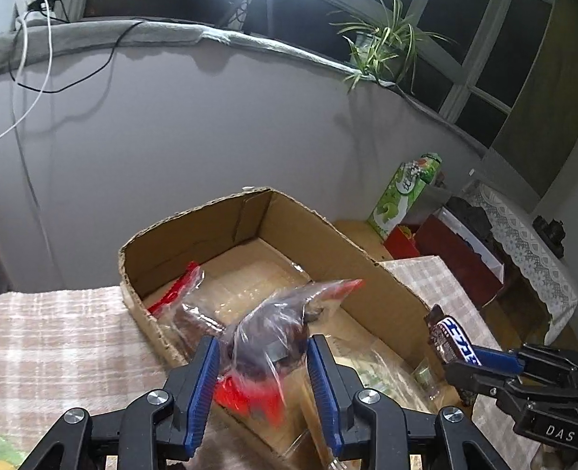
please estimate depth for the spot at (x=466, y=296)
Report lengths in mm. -> 369 mm
How far does the spot at (x=44, y=382) sit from the spot at (x=466, y=296)? Report lengths in mm. -> 499 mm
what is distance between the spot at (x=155, y=400) and the spot at (x=259, y=457)
Report lengths in mm. -> 122 mm
How big is the depth gap between the spot at (x=455, y=155) and the spot at (x=259, y=457)? Report lengths in mm. -> 744 mm
hey which is further back, the spot at (x=155, y=400) or the spot at (x=44, y=382) -> the spot at (x=44, y=382)
Is it more than 700 mm from the camera to the spot at (x=448, y=88)? -> yes
Give me the range from the camera to the spot at (x=350, y=152). Report lengths in mm. -> 711 mm
